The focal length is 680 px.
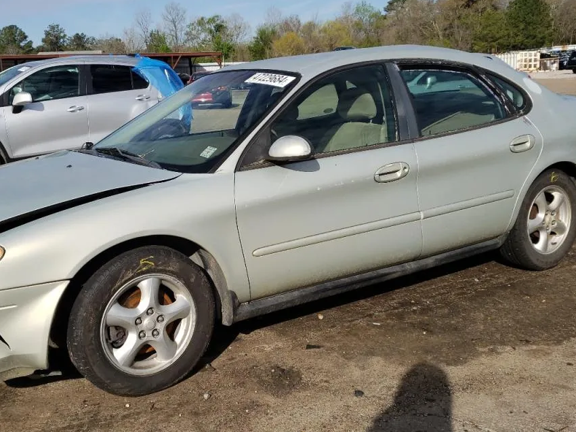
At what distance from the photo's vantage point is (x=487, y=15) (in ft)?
221

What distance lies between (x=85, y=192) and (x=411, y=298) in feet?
7.88

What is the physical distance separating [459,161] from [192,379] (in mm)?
2154

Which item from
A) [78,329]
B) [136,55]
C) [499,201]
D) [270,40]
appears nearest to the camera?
[78,329]

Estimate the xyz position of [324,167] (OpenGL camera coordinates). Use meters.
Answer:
(0.20, 0.27, -3.88)

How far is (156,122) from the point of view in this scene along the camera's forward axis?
4.50m

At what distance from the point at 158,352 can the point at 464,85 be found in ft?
9.03

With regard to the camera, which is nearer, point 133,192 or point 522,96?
point 133,192

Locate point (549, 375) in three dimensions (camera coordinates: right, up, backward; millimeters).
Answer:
(1341, -822, -3620)

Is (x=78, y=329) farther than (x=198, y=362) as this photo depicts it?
No

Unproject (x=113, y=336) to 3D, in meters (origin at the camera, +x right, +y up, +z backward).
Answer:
(-0.85, -0.59, -3.27)

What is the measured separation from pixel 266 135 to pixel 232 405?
1.46 meters

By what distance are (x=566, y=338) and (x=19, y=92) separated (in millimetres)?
7572

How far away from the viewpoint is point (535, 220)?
16.4ft

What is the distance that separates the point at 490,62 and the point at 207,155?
234 cm

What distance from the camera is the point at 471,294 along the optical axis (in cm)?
479

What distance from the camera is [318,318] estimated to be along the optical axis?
4.41 metres

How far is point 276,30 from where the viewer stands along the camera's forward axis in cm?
7296

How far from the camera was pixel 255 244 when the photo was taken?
3640 mm

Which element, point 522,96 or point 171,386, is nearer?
point 171,386

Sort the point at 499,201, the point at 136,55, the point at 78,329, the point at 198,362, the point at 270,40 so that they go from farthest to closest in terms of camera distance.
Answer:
the point at 270,40
the point at 136,55
the point at 499,201
the point at 198,362
the point at 78,329

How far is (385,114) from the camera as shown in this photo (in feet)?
14.0

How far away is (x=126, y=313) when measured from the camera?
3.26 metres
